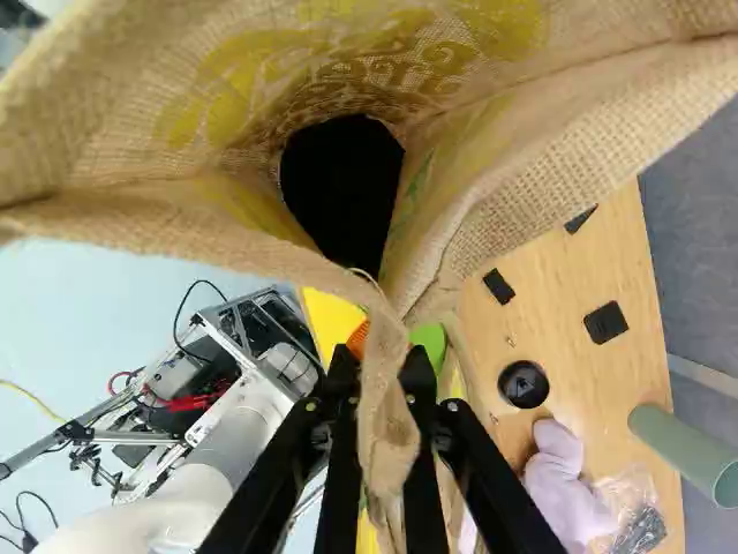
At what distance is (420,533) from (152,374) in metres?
0.87

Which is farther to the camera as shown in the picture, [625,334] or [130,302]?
[130,302]

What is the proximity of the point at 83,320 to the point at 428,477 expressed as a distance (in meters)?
1.69

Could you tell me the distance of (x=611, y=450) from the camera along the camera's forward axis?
1.732ft

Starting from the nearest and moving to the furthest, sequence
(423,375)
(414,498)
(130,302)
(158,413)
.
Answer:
1. (414,498)
2. (423,375)
3. (158,413)
4. (130,302)

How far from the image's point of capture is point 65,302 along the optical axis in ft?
3.77

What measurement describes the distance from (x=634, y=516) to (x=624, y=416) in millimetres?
263

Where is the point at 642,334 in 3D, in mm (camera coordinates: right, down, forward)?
(474, 83, 494)

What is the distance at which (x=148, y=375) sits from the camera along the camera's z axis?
69.1cm

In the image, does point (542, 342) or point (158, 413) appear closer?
point (542, 342)

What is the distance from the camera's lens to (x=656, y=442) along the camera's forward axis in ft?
1.53

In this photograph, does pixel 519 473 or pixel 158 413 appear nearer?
pixel 519 473

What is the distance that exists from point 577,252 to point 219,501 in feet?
2.42

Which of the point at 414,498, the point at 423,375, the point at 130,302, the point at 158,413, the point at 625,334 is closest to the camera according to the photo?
the point at 414,498

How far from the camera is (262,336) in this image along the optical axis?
31.62 inches

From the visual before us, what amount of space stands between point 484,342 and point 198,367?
2.393ft

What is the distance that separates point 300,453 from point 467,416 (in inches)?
2.81

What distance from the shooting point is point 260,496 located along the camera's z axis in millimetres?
89

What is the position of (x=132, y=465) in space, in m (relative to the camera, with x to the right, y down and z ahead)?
(-0.672, 0.479, 0.724)

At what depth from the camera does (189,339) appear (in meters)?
0.69

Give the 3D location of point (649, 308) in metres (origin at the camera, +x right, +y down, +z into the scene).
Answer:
(0.480, 0.037, 0.488)

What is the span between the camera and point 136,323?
117.6 centimetres

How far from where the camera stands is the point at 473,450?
0.342 feet
